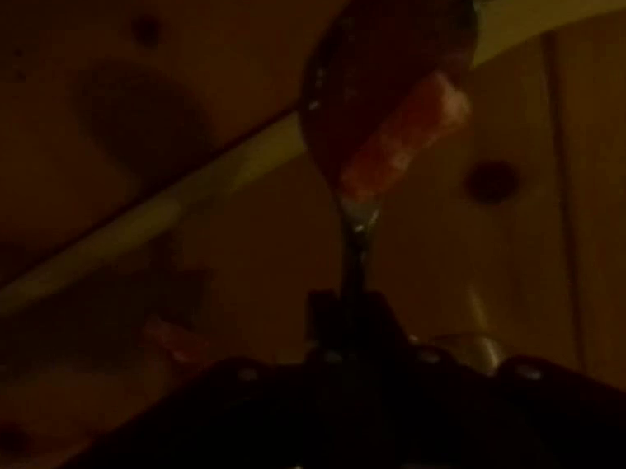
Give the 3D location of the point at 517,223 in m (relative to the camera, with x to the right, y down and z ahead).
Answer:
(0.070, -0.004, 0.220)

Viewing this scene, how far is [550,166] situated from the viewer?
0.21 m

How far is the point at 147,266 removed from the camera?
21.8 centimetres

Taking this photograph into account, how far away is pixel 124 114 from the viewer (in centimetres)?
18.0

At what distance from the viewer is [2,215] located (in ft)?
0.65

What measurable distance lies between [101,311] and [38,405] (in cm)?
7.4

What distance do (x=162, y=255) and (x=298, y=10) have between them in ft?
0.32

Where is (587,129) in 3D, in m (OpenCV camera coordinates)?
(0.084, -0.032, 0.199)

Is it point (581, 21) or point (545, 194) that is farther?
point (545, 194)

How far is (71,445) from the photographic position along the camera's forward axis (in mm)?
287

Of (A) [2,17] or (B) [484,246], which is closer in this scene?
(A) [2,17]

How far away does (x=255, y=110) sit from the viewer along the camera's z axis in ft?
0.60

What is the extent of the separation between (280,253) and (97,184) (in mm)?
69

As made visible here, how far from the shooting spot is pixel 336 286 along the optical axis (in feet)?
0.76

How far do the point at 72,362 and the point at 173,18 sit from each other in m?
0.15

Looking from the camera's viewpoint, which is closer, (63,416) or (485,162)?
(485,162)

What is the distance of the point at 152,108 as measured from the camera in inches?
7.08

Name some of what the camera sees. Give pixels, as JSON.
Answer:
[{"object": "silver spoon", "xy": [389, 41]}]
